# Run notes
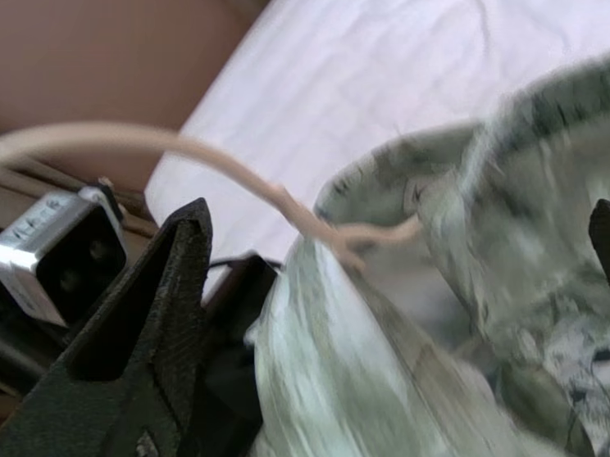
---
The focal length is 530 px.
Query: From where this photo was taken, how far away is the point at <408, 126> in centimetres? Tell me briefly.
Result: About 66.1 centimetres.
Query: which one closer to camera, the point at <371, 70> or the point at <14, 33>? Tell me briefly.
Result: The point at <371, 70> sits closer.
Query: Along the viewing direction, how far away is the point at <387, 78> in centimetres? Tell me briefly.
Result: That's 70.6 centimetres.
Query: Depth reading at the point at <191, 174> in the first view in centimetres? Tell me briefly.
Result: It's about 88.5 centimetres away.
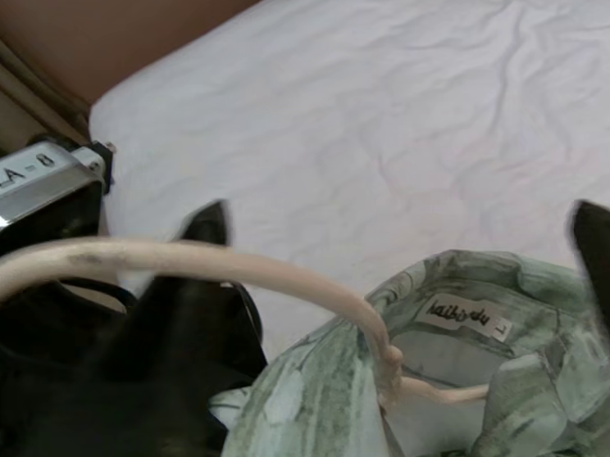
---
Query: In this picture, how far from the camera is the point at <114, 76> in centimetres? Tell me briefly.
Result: Roughly 186.3 centimetres.
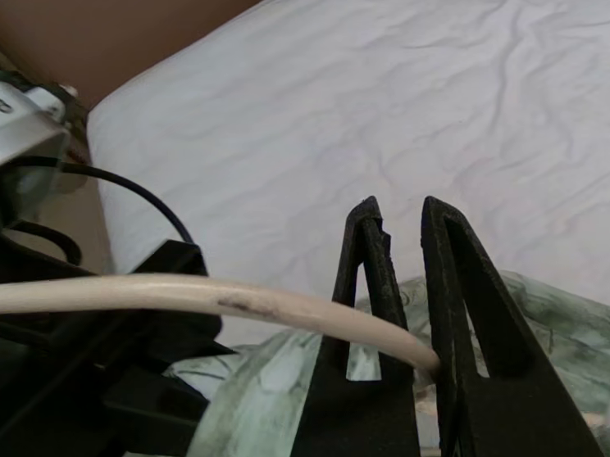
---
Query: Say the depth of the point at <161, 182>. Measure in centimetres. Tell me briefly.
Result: Depth: 75.8 centimetres.
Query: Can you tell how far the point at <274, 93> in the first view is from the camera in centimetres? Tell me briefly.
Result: Close to 83.2 centimetres.
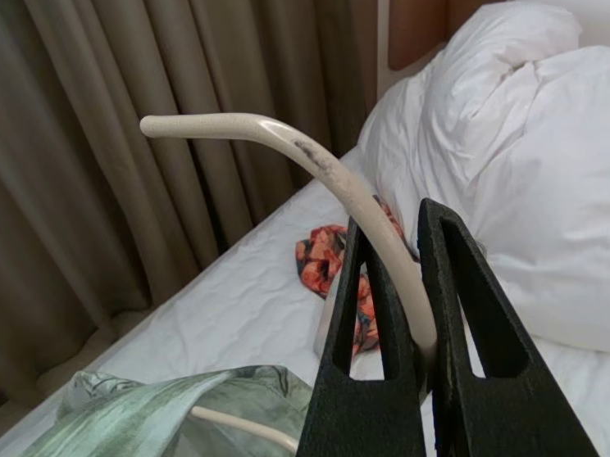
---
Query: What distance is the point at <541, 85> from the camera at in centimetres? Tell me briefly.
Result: The point at <541, 85> sits about 98.5 centimetres away.
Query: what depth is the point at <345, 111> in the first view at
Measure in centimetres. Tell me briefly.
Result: Estimated at 73.6 centimetres.
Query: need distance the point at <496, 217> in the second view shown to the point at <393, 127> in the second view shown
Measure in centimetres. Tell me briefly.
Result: Around 18.6 centimetres, point to point.
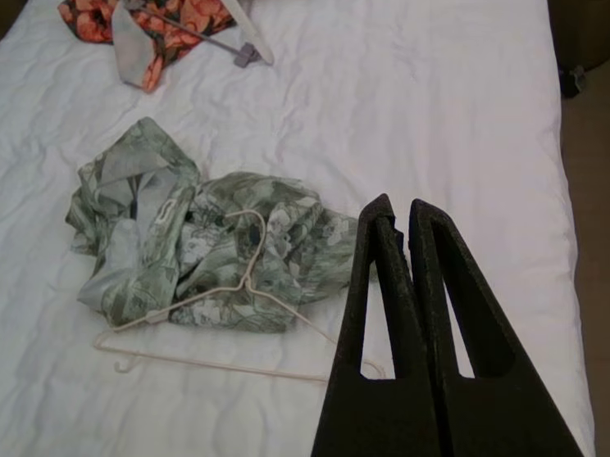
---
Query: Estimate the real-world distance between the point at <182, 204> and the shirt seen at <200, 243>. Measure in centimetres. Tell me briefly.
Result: Approximately 9.1 centimetres.
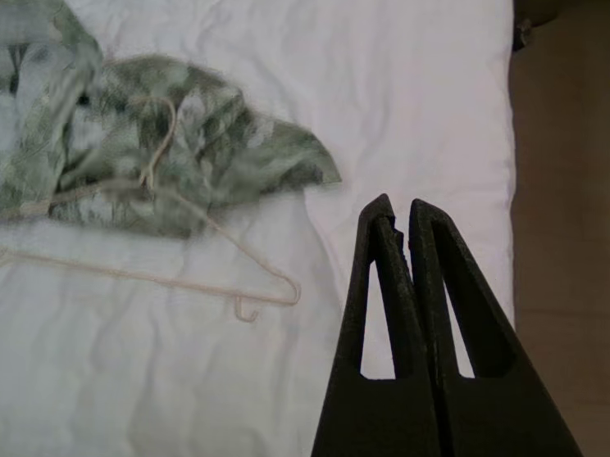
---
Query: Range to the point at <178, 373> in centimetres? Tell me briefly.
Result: Approximately 56.0 centimetres.
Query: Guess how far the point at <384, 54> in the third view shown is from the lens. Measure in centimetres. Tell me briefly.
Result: 72.8 centimetres.
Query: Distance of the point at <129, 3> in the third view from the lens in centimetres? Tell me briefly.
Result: Around 168.0 centimetres.
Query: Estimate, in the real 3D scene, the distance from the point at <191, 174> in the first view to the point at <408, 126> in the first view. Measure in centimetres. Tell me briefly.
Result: I get 38.6 centimetres.
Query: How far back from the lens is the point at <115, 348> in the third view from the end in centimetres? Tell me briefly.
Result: Roughly 114.6 centimetres.
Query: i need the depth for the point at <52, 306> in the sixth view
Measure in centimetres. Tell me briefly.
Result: 60.5 centimetres or so.
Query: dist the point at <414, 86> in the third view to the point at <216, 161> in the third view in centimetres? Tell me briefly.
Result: About 28.6 centimetres.
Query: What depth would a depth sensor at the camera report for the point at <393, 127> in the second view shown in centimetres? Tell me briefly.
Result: Close to 67.0 centimetres.
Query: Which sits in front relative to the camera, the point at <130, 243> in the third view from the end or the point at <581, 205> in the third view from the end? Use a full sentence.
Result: It looks like the point at <581, 205> in the third view from the end is nearer.
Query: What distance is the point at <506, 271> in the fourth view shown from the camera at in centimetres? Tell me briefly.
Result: Its depth is about 94.6 centimetres.
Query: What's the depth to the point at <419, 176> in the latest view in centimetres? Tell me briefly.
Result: Close to 65.5 centimetres.
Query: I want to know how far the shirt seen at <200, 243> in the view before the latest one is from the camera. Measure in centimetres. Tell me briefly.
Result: Maybe 76.9 centimetres.
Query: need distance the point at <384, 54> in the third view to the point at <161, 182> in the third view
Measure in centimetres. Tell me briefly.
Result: Around 35.6 centimetres.
